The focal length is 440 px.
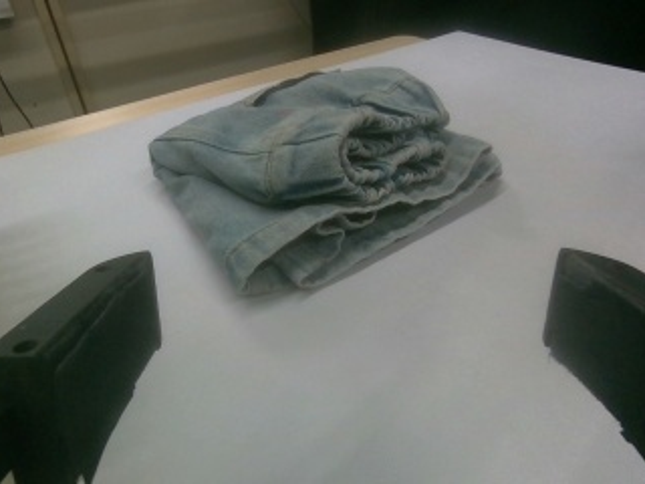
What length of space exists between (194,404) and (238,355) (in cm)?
2.8

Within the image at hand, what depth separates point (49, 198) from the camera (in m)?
0.291

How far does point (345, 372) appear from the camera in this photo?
0.187 m

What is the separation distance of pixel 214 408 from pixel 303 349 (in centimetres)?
4.5

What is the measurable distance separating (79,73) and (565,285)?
1.516 meters

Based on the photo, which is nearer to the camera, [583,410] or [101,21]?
[583,410]

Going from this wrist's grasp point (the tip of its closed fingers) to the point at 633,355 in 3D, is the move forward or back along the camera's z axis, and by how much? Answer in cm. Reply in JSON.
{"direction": "back", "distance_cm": 3.9}

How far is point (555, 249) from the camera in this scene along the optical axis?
253 millimetres

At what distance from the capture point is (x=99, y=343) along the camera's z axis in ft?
0.226

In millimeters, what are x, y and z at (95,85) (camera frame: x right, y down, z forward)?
(-705, -486, 1322)

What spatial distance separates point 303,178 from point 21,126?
4.292 ft

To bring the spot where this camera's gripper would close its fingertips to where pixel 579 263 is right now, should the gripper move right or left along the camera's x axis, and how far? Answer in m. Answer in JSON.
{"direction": "right", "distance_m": 0.042}

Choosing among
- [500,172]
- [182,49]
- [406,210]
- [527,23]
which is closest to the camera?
[406,210]

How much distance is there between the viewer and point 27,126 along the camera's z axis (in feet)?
3.930

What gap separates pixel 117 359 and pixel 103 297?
1.1cm

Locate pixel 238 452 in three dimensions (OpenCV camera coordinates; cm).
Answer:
(-3.1, 7.8, 15.9)

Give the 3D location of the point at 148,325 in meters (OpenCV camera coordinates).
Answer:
(-0.035, 0.017, 0.085)

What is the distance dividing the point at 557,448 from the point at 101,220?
267 mm

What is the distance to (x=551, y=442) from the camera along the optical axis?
0.540 ft

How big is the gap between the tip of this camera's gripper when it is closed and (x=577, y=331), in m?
0.052

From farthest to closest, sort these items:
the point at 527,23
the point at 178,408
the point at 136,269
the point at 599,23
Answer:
the point at 527,23, the point at 599,23, the point at 178,408, the point at 136,269

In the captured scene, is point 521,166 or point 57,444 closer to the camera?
point 57,444

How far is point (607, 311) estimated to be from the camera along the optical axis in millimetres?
78

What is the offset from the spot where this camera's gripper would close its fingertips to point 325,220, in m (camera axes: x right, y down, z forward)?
(-0.005, -0.018, 0.121)

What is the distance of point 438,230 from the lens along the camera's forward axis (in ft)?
0.869

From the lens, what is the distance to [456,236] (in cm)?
26.0

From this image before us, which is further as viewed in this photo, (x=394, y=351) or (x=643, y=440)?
(x=394, y=351)
